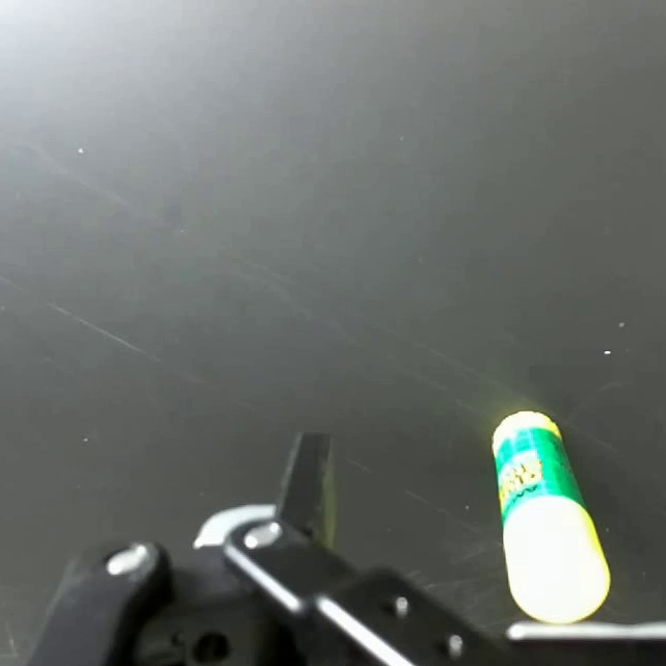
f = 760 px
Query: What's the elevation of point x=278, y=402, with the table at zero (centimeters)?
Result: approx. 0.0 cm
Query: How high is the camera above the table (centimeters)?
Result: approx. 31.9 cm
